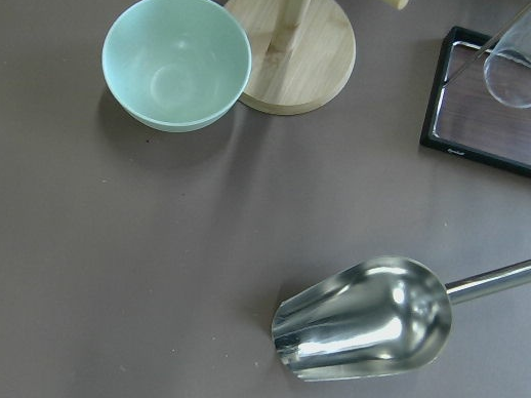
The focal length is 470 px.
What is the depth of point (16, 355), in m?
0.418
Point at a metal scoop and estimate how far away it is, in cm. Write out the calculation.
Location: (377, 320)
Edge pixels: (397, 256), (407, 370)
Size in pixels = sqrt((407 - 397)**2 + (370 - 256)**2) = 114 px
True size ~ 9.5 cm
Distance = focal length * true size / size in pixels = 470 * 9.5 / 114 = 39.2 cm
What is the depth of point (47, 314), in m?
0.427
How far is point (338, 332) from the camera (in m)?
0.406
